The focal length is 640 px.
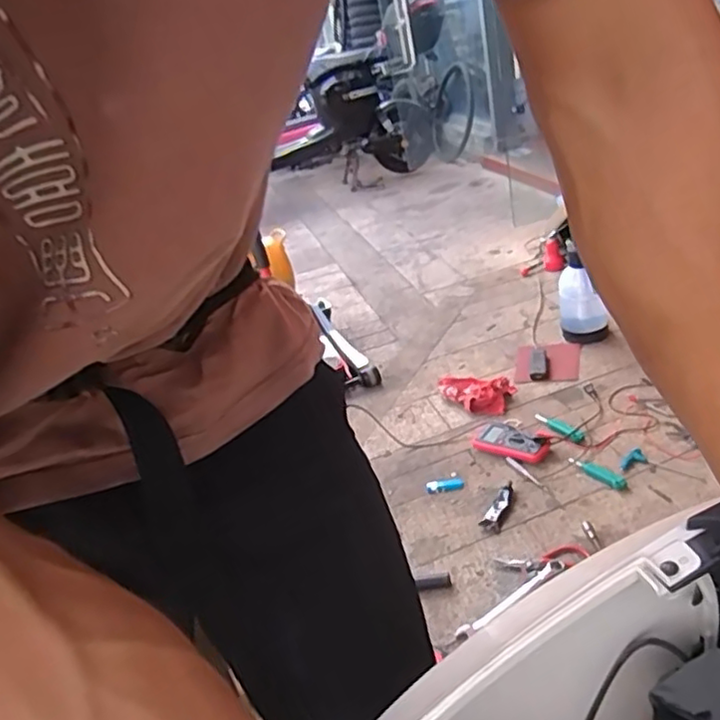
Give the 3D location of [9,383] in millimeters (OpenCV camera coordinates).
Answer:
(-121, 10, 258)

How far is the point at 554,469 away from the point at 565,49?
1243 millimetres

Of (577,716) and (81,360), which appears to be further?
(577,716)

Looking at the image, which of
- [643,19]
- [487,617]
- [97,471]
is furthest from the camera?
[487,617]

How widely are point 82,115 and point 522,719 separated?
49.2 cm

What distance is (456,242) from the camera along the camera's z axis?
2.660 meters

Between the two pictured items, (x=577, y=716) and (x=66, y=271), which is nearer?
(x=66, y=271)

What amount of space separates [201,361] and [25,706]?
0.246 meters

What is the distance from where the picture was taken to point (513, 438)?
57.36 inches

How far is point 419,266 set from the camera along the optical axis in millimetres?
2559

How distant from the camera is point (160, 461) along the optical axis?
409mm

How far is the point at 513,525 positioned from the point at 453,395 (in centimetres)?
49.8

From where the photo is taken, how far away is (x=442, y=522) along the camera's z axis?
1.321 metres

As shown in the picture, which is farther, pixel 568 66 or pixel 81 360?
pixel 81 360

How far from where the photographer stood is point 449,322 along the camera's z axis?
7.041 ft

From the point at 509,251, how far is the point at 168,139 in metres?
2.386

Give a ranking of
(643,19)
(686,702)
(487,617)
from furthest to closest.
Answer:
(487,617) > (686,702) > (643,19)

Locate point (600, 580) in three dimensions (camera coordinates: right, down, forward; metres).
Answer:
(0.138, 0.125, 0.337)

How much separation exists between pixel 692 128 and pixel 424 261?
2.380 m

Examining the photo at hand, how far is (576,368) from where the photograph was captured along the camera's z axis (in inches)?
66.54

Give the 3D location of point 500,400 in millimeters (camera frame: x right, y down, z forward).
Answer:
(376, 110, 1610)

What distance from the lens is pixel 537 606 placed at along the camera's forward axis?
37.2cm

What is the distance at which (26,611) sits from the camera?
0.245 meters
